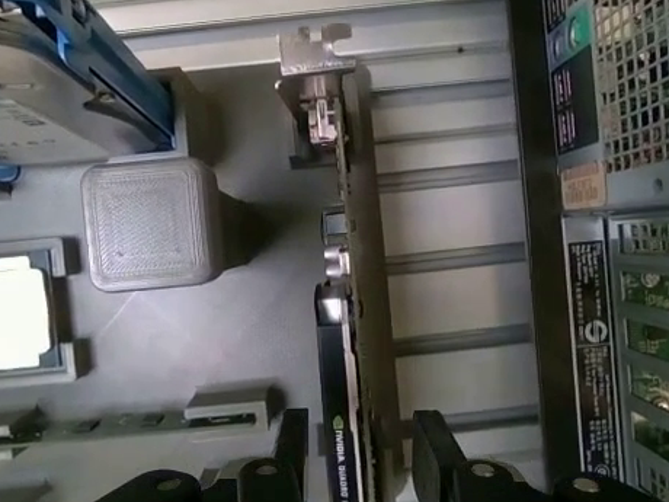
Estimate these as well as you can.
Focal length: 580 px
### How much distance separates the camera from the spot at [271, 303]?
1) 9.4 cm
2) 15.8 cm
3) 26.5 cm
4) 44.5 cm
3

### Which one's nearer, the spot at [365, 19] or the spot at [658, 93]?
1) the spot at [365, 19]
2) the spot at [658, 93]
2

### Could you figure out which of the spot at [649, 35] and the spot at [167, 408] is farther away?
1) the spot at [167, 408]
2) the spot at [649, 35]
1

